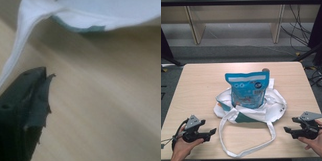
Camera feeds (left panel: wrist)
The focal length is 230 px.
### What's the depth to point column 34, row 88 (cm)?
8.5 cm

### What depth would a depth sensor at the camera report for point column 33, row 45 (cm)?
18.3 cm

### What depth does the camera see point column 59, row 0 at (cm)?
18.8 cm

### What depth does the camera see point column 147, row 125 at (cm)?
14.6 cm

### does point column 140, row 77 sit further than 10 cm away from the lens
Yep

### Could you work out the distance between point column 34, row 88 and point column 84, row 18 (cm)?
10.6 cm

